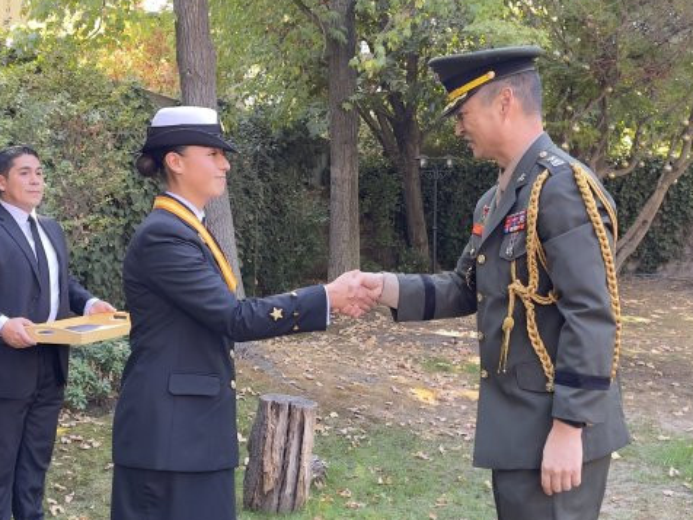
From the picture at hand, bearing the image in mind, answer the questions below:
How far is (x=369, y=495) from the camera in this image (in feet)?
18.2

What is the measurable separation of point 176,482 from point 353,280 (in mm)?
901

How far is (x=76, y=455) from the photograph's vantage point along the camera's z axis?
594cm

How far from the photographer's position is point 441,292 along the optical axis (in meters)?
3.27

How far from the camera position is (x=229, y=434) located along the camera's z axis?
2990mm

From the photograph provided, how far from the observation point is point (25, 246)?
410 cm

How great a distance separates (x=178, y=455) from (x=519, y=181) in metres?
1.35

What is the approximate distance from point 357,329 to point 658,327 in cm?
414

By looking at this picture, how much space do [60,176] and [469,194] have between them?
10587mm

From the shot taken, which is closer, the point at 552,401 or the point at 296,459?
the point at 552,401

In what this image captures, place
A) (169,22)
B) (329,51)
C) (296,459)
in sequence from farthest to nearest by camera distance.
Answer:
1. (329,51)
2. (169,22)
3. (296,459)

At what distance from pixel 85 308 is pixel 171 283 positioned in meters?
1.68

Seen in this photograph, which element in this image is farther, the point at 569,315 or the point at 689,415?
the point at 689,415

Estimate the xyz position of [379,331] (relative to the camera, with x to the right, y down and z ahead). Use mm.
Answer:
(389, 862, 11091)

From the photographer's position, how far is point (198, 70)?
867cm

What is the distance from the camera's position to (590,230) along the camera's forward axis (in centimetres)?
263

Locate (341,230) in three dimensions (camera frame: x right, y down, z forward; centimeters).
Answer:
(-7, -37, 1177)

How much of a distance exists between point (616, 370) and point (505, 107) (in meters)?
0.85

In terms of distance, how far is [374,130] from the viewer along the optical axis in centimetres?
1466

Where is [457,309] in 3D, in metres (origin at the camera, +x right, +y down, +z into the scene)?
(0.39, 0.18, 3.29)

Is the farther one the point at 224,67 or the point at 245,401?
the point at 224,67

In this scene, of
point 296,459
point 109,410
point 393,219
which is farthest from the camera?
point 393,219

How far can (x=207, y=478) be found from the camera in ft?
9.70
